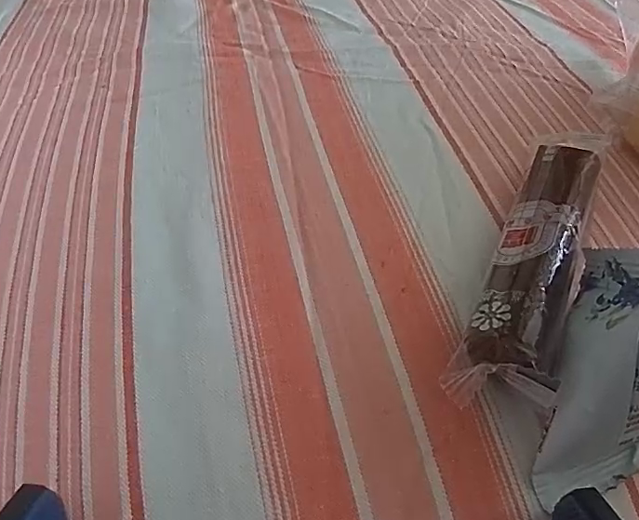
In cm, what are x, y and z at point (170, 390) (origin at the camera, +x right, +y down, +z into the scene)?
(-3.4, 2.9, 12.5)

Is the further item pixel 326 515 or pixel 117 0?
pixel 117 0

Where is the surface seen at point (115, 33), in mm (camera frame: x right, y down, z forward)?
(-97, -112, 252)

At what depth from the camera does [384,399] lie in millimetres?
125

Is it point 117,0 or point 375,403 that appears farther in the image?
point 117,0

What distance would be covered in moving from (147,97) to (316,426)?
149mm

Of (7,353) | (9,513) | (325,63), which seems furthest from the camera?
(325,63)

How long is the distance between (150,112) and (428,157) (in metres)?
0.102

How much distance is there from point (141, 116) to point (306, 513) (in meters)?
0.154

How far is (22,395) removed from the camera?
12.3 cm

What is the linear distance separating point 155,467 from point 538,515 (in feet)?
0.271

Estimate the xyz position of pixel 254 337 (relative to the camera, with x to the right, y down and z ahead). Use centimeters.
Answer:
(-1.6, 1.8, 13.6)

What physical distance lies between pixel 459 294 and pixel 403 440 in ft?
0.147

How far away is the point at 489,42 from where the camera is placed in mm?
251

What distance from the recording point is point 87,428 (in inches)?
4.64

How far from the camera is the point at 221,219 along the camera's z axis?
0.536 feet

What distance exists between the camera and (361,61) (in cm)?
22.9

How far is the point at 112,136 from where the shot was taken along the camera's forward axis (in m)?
0.192

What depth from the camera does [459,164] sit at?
0.184 metres

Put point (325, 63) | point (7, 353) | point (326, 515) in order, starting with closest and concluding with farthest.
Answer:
point (326, 515) < point (7, 353) < point (325, 63)

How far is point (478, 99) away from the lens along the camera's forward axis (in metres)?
0.214

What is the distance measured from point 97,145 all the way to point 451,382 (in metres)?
0.142

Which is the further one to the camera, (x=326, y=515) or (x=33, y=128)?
(x=33, y=128)
